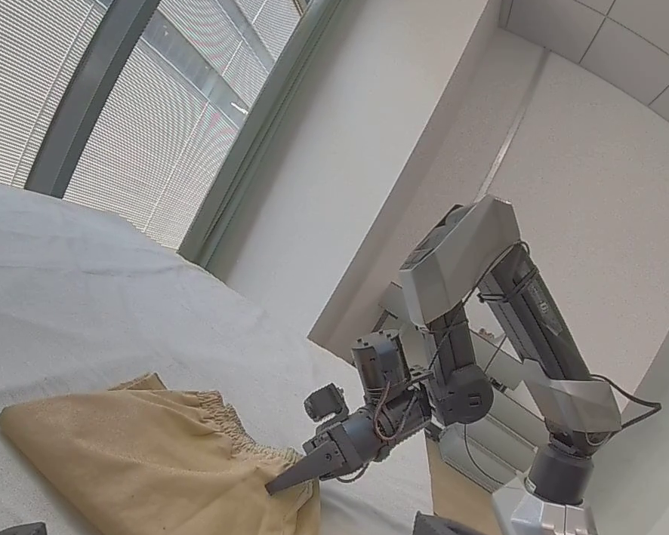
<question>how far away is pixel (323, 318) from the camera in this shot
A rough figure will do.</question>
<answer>2.3 m</answer>
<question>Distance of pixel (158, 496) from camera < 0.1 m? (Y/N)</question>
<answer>N</answer>
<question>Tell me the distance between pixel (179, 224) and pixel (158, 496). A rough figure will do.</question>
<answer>2.1 m</answer>
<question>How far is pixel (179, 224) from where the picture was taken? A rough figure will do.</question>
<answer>2.1 m</answer>
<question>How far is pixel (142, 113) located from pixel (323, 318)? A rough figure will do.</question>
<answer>1.4 m</answer>
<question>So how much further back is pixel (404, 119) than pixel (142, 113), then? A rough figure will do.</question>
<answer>0.7 m</answer>
